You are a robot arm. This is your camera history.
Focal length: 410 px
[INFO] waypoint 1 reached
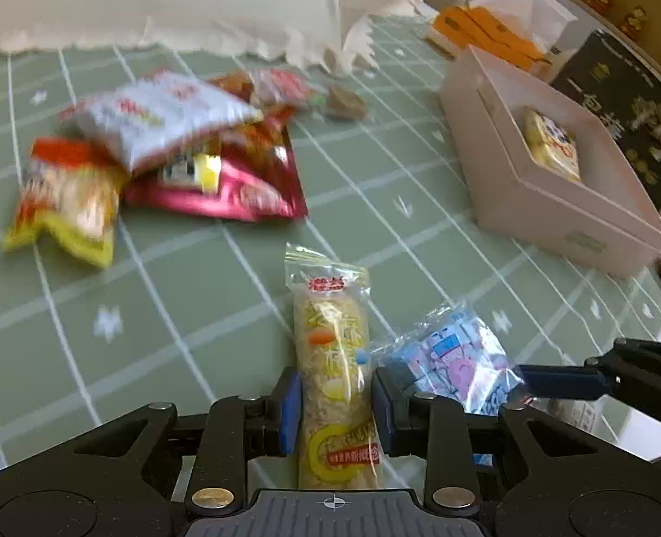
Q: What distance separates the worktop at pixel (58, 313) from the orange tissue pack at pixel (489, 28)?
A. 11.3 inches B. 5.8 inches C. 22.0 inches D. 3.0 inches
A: C. 22.0 inches
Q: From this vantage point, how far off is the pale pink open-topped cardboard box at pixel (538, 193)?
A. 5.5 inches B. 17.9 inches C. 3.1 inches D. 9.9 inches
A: D. 9.9 inches
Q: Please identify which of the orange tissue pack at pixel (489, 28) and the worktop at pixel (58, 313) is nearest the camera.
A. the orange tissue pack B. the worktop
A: B. the worktop
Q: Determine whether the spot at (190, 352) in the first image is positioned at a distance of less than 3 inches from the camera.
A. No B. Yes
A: A. No
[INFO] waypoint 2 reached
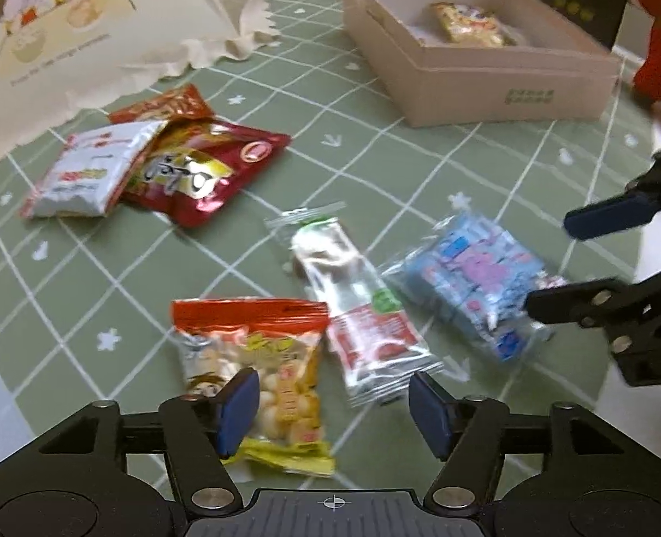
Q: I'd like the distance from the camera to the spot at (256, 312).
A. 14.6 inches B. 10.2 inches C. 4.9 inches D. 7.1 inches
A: D. 7.1 inches
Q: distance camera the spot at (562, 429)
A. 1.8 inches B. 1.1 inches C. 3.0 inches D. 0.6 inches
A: C. 3.0 inches
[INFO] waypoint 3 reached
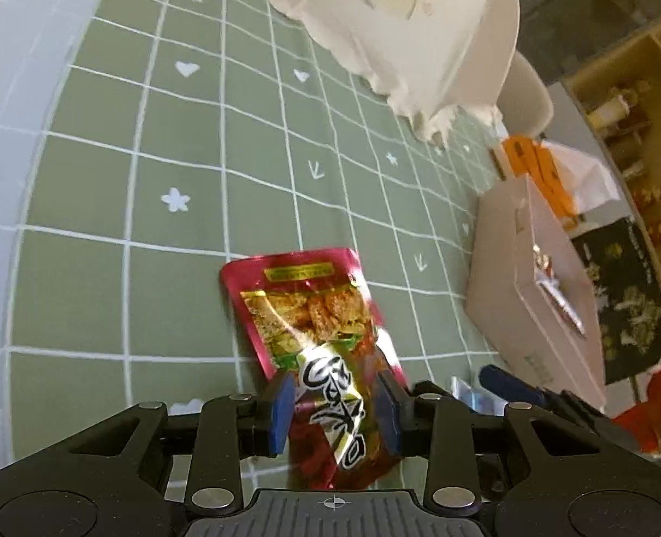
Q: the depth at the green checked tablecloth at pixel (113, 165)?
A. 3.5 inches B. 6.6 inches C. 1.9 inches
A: B. 6.6 inches
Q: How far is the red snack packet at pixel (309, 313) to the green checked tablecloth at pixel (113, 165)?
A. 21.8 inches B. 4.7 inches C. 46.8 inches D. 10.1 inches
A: B. 4.7 inches
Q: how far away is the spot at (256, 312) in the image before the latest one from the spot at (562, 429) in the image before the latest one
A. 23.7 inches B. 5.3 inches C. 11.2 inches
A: B. 5.3 inches
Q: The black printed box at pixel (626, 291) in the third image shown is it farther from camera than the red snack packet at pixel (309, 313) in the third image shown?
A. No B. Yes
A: B. Yes
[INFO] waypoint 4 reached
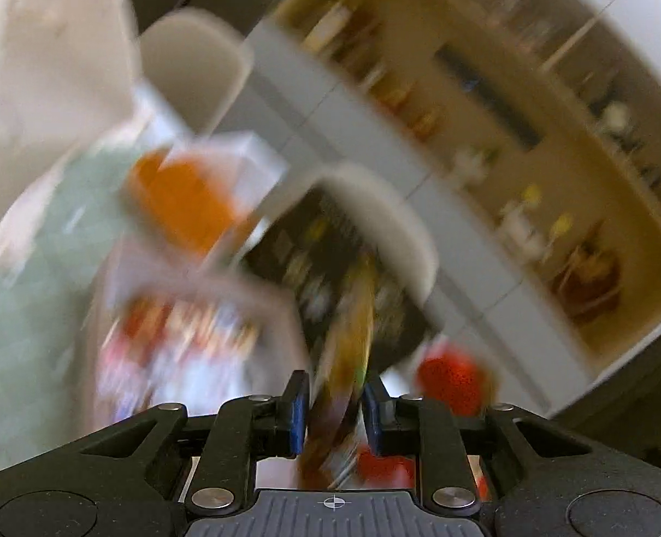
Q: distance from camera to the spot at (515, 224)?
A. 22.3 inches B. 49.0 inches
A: B. 49.0 inches
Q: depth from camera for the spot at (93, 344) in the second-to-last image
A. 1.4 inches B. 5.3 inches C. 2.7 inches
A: B. 5.3 inches
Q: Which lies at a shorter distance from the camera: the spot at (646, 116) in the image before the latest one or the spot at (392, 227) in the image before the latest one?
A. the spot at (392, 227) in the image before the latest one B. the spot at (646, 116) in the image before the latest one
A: A. the spot at (392, 227) in the image before the latest one
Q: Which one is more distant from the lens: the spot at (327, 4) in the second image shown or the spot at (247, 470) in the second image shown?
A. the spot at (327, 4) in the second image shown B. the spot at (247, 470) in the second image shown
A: A. the spot at (327, 4) in the second image shown
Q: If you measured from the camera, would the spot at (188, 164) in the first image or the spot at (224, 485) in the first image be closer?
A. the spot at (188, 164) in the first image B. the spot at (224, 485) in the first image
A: B. the spot at (224, 485) in the first image
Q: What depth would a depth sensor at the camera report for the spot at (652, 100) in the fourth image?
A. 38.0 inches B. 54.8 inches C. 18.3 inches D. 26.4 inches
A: A. 38.0 inches
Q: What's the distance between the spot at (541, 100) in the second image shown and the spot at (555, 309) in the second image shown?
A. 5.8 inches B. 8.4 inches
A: B. 8.4 inches
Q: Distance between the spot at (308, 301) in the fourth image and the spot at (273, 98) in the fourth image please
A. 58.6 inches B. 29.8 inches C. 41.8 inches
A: C. 41.8 inches
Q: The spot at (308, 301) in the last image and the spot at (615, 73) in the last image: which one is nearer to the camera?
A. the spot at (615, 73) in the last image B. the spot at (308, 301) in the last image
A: B. the spot at (308, 301) in the last image
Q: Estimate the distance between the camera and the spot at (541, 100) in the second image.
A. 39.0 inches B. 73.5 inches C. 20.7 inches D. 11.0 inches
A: D. 11.0 inches
